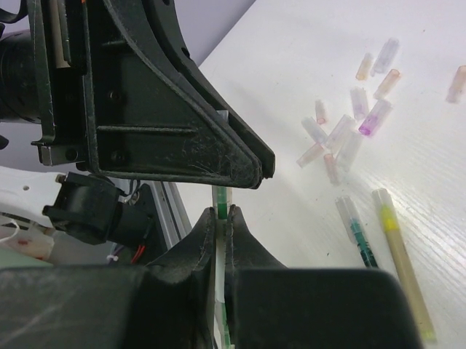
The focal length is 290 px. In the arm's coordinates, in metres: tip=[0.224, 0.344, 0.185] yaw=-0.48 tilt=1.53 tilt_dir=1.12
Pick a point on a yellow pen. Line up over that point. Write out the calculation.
Yellow pen: pixel (384, 205)
Where the gripper would land: (341, 284)
Error right in the picture: about 0.055 m
Error up in the picture: about 0.056 m
Picture right, in the arm's axes = (cos(yaw), sin(yaw)) = (cos(-0.48), sin(-0.48)) = (0.887, -0.462)
Picture up, in the arm's axes = (-sin(yaw), cos(yaw)) = (0.462, 0.887)
Move = error right * picture right + error up * picture up = 0.055 * (0.887, -0.462) + 0.056 * (0.462, 0.887) = (0.075, 0.024) m
Target = tip + move = (0.224, 0.344) + (0.075, 0.024) = (0.299, 0.368) m
Length of the move = sqrt(0.075^2 + 0.024^2) = 0.079 m
Already lined up (within 0.02 m)? 0.079 >= 0.02, so no
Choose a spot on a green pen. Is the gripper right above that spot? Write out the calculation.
Green pen: pixel (348, 214)
Where the gripper would land: (341, 284)
Error right in the picture: about 0.022 m
Error up in the picture: about 0.061 m
Picture right, in the arm's axes = (cos(yaw), sin(yaw)) = (cos(-0.48), sin(-0.48)) = (0.887, -0.462)
Picture up, in the arm's axes = (-sin(yaw), cos(yaw)) = (0.462, 0.887)
Move = error right * picture right + error up * picture up = 0.022 * (0.887, -0.462) + 0.061 * (0.462, 0.887) = (0.048, 0.044) m
Target = tip + move = (0.224, 0.344) + (0.048, 0.044) = (0.272, 0.388) m
Length of the move = sqrt(0.048^2 + 0.044^2) = 0.065 m
Lined up (within 0.02 m)? 0.065 >= 0.02, so no
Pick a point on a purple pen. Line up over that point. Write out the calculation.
Purple pen: pixel (376, 116)
Where the gripper would land: (341, 284)
Error right in the picture: about 0.079 m
Error up in the picture: about 0.155 m
Picture right, in the arm's axes = (cos(yaw), sin(yaw)) = (cos(-0.48), sin(-0.48)) = (0.887, -0.462)
Picture up, in the arm's axes = (-sin(yaw), cos(yaw)) = (0.462, 0.887)
Move = error right * picture right + error up * picture up = 0.079 * (0.887, -0.462) + 0.155 * (0.462, 0.887) = (0.142, 0.101) m
Target = tip + move = (0.224, 0.344) + (0.142, 0.101) = (0.366, 0.445) m
Length of the move = sqrt(0.142^2 + 0.101^2) = 0.174 m
Already lined up (within 0.02 m)? 0.174 >= 0.02, so no
